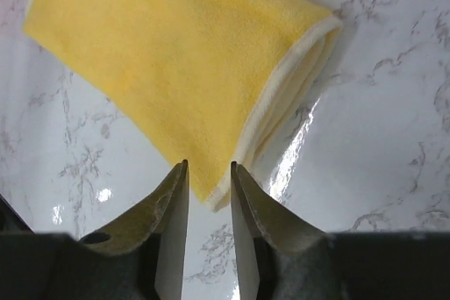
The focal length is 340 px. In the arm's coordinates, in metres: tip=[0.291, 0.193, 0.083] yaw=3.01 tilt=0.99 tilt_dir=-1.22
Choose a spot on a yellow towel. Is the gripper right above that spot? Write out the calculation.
Yellow towel: at (203, 50)
Where the gripper would land: (276, 155)
Error right in the picture ≈ -0.037 m
Error up in the picture ≈ 0.063 m
Picture right, in the arm's axes = (cos(yaw), sin(yaw)) = (cos(3.01), sin(3.01)) = (-0.991, 0.131)
Picture up, in the arm's axes = (-sin(yaw), cos(yaw)) = (-0.131, -0.991)
Move = error right · picture right + error up · picture up = -0.037 · (-0.991, 0.131) + 0.063 · (-0.131, -0.991) = (0.028, -0.067) m
Target = tip + move = (0.291, 0.193) + (0.028, -0.067) = (0.319, 0.126) m
Length of the move = √(0.028² + (-0.067)²) = 0.073 m
Lined up (within 0.02 m)? 0.073 ≥ 0.02, so no
